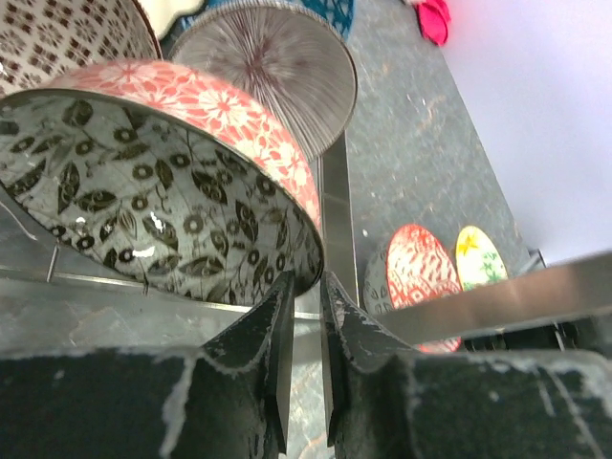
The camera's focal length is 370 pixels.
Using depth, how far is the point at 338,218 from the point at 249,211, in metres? 0.213
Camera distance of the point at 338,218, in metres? 0.359
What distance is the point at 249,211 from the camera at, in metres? 0.153
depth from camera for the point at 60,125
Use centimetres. 12.0
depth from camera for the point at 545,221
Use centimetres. 72.1
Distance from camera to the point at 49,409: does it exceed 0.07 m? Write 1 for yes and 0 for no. 0
